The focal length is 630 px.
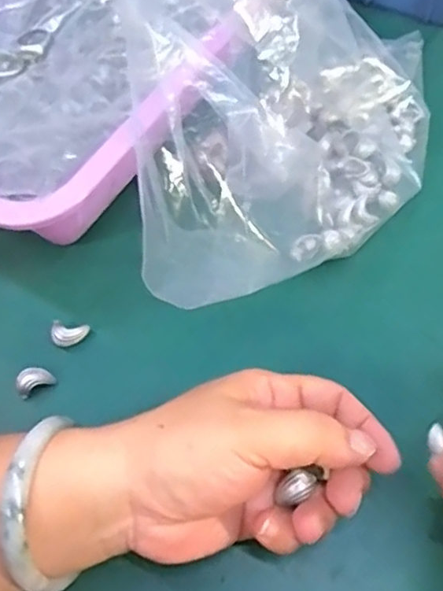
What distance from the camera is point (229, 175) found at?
0.326 metres

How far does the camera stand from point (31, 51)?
394 mm

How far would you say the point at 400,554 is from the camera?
30.0cm

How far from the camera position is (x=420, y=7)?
438 millimetres

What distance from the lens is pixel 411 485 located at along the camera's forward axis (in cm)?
31.0

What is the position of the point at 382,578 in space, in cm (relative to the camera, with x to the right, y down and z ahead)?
(7.3, 12.8, 29.7)

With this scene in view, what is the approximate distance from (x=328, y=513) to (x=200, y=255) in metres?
0.126

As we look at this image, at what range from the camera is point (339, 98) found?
383mm

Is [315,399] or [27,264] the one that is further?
[27,264]

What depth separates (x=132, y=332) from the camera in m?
0.355

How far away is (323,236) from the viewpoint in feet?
1.139

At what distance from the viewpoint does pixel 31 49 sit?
0.395 m

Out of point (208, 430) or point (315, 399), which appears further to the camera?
point (315, 399)

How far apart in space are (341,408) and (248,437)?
2.40 inches

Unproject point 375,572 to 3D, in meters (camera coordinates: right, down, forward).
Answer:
(0.070, 0.125, 0.299)

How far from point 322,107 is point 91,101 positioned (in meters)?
0.142

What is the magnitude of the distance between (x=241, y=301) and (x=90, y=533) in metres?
0.151

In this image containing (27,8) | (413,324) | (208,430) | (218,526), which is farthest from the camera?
(27,8)

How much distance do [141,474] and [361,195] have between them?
214mm

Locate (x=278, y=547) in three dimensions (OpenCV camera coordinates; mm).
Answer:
(24, 102, 267)

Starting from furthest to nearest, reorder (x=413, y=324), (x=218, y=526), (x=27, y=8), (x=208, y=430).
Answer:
1. (x=27, y=8)
2. (x=413, y=324)
3. (x=218, y=526)
4. (x=208, y=430)

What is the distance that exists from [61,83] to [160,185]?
139 millimetres
